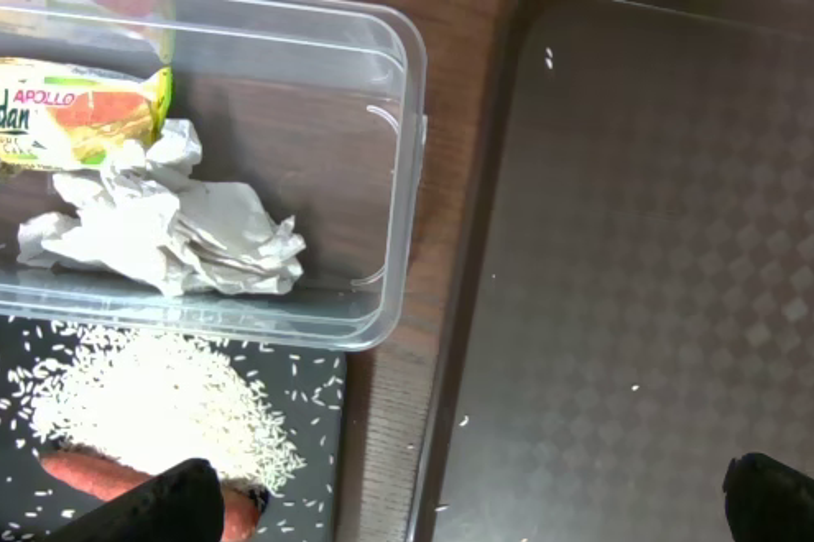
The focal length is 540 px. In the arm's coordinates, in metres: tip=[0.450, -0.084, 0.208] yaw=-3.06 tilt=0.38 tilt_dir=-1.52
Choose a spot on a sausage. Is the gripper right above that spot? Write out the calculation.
Sausage: at (87, 473)
Where the gripper would land: (462, 327)
Offset right in the picture ≈ -0.219 m
Offset up in the picture ≈ -0.087 m
Picture right, in the arm's axes = (cos(yaw), sin(yaw)) = (cos(-3.06), sin(-3.06)) = (-0.997, -0.082)
Picture up, in the arm's axes = (-sin(yaw), cos(yaw)) = (0.082, -0.997)
Move = offset right × picture right + offset up × picture up = -0.219 × (-0.997, -0.082) + (-0.087) × (0.082, -0.997) = (0.211, 0.105) m
Goal = tip + move = (0.450, -0.084) + (0.211, 0.105) = (0.661, 0.021) m
Length of the move = √(0.211² + 0.105²) = 0.236 m
Lined up (within 0.02 m)? 0.236 ≥ 0.02, so no
